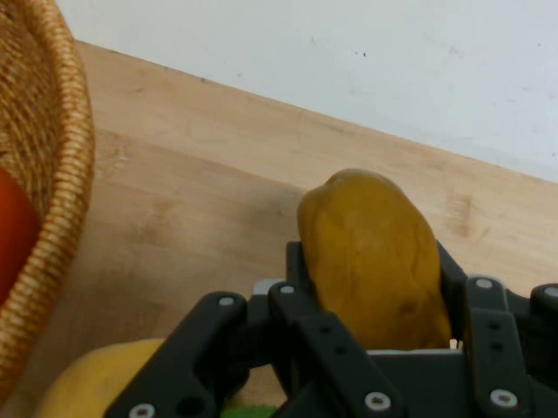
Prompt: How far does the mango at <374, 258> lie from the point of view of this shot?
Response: around 16 centimeters

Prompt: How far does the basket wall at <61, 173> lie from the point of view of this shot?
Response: around 17 centimeters

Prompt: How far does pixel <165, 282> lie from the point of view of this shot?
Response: around 23 centimeters

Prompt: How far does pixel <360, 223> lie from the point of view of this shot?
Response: around 17 centimeters

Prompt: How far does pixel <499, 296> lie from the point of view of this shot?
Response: around 14 centimeters

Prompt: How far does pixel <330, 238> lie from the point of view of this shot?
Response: around 17 centimeters

